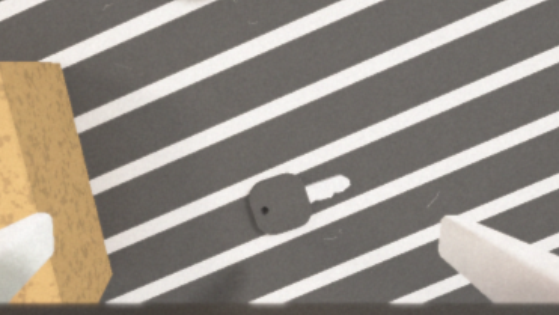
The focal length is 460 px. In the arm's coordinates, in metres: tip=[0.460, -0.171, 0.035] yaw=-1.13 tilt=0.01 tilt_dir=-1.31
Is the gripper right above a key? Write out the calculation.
Key: pixel (290, 201)
Spot straight below the gripper: (235, 165)
Gap right in the picture: about 0.025 m
Gap up in the picture: about -0.016 m
Picture right, in the arm's axes = (cos(yaw), sin(yaw)) = (cos(-1.13), sin(-1.13)) = (0.427, -0.904)
Picture up, in the arm's axes = (-sin(yaw), cos(yaw)) = (0.904, 0.427)
Move = gap right * picture right + gap up * picture up = 0.025 * (0.427, -0.904) + (-0.016) * (0.904, 0.427) = (-0.004, -0.029) m
Target = tip + move = (0.460, -0.171) + (-0.004, -0.029) = (0.456, -0.200) m
Distance to move = sqrt((-0.004)^2 + (-0.029)^2) = 0.029 m
Lined up (within 0.02 m)? 0.029 >= 0.02, so no
